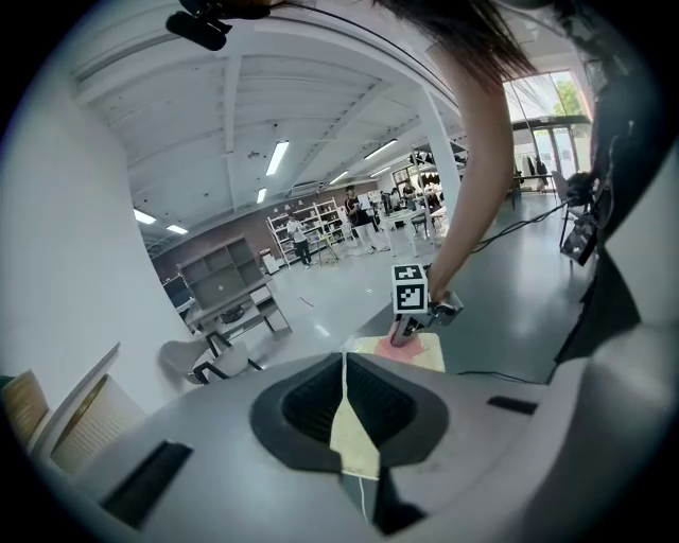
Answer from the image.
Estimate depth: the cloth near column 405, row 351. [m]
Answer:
About 0.359 m
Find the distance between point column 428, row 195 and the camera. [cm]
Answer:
About 269.6 cm
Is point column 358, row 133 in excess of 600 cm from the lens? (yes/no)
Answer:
No
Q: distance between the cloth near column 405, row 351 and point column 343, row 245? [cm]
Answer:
About 488.5 cm
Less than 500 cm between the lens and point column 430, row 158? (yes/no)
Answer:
Yes
